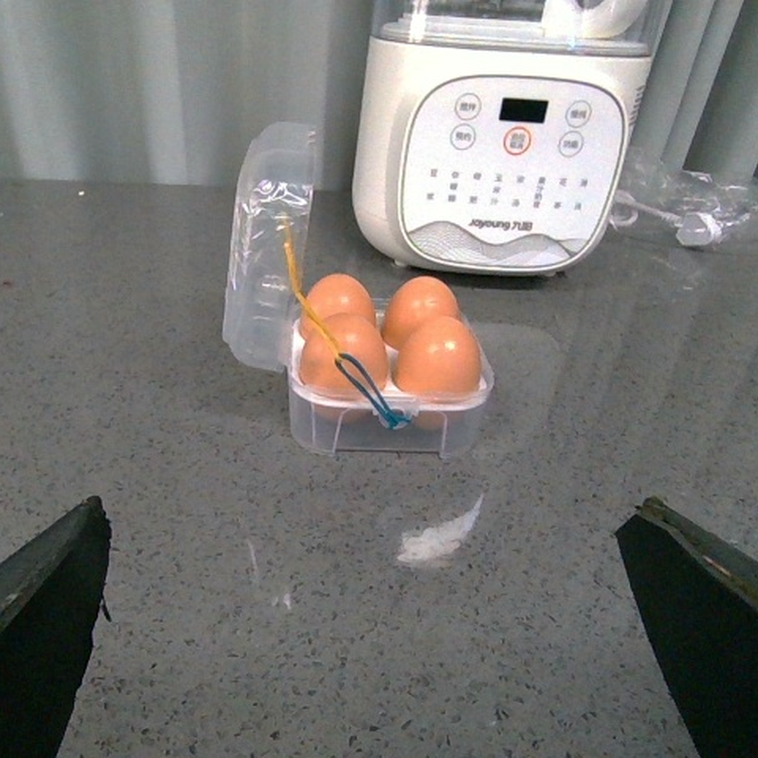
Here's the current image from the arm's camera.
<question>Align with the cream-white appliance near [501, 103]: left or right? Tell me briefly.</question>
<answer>Right for the cream-white appliance near [501, 103].</answer>
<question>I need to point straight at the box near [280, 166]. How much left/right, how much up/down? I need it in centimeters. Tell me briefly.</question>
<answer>2.0 cm to the left and 2.0 cm up, roughly.</answer>
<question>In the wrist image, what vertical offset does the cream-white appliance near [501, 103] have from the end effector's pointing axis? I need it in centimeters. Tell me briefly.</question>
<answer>Looks like 2.6 cm up.</answer>
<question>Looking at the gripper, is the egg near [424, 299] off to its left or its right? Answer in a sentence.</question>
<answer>For the egg near [424, 299], it's right.</answer>
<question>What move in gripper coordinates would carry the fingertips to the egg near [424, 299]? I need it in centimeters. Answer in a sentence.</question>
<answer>Measured from the fingertips in the end effector's frame, the egg near [424, 299] lies 5.2 cm to the right, 5.6 cm down and 23.4 cm forward.</answer>
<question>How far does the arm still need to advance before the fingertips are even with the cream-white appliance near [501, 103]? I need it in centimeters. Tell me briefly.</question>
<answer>37.7 cm.</answer>
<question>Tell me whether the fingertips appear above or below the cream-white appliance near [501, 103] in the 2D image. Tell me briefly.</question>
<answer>The fingertips appear below the cream-white appliance near [501, 103] in the 2D image.</answer>
